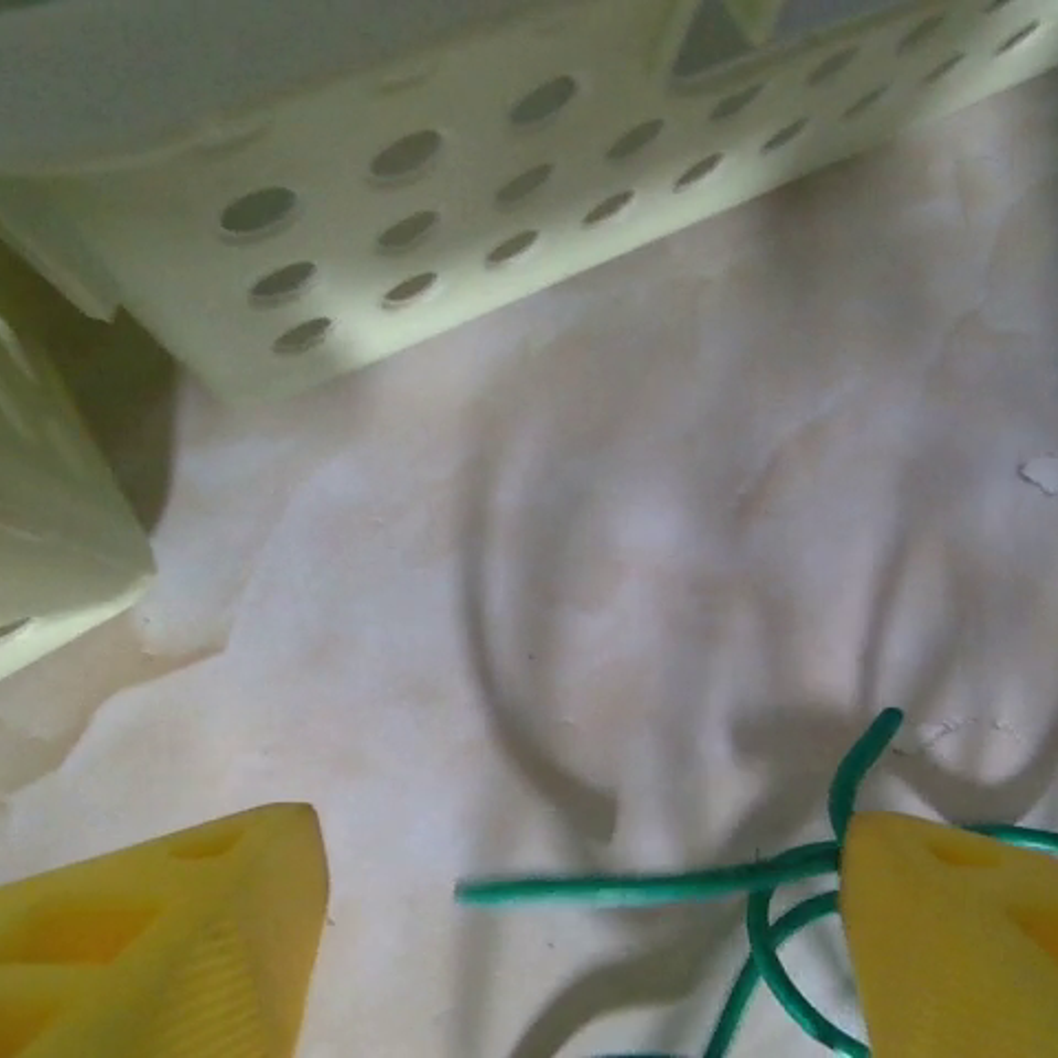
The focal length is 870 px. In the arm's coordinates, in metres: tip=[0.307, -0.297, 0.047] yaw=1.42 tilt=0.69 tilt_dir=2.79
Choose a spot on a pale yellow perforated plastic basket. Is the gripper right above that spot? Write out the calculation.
Pale yellow perforated plastic basket: at (14, 541)
Where the gripper would land: (545, 823)
Gap right in the picture ≈ -0.056 m
Gap up in the picture ≈ 0.029 m
Picture right, in the arm's axes = (cos(yaw), sin(yaw)) = (cos(1.42), sin(1.42)) = (0.150, 0.989)
Picture up, in the arm's axes = (-sin(yaw), cos(yaw)) = (-0.989, 0.150)
Move = gap right * picture right + gap up * picture up = -0.056 * (0.150, 0.989) + 0.029 * (-0.989, 0.150) = (-0.037, -0.051) m
Target = tip + move = (0.307, -0.297) + (-0.037, -0.051) = (0.270, -0.348) m
Length of the move = sqrt((-0.037)^2 + (-0.051)^2) = 0.063 m
Lined up (within 0.02 m)? 0.063 >= 0.02, so no
